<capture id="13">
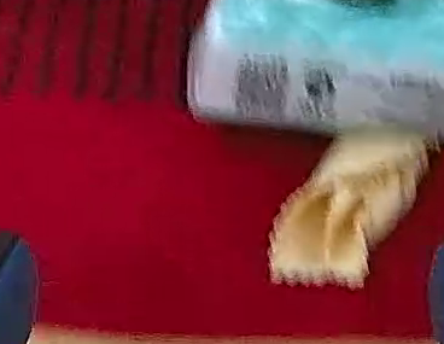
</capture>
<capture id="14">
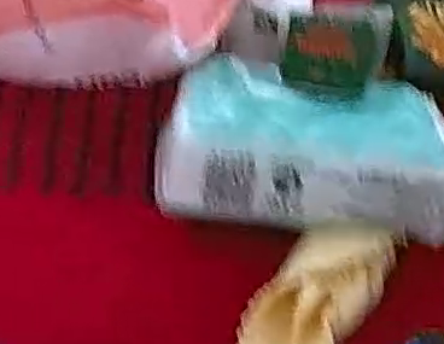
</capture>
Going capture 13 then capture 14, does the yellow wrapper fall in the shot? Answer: Yes
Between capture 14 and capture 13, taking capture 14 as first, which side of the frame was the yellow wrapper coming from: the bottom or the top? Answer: The bottom
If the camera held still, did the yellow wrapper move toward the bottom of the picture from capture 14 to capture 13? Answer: No
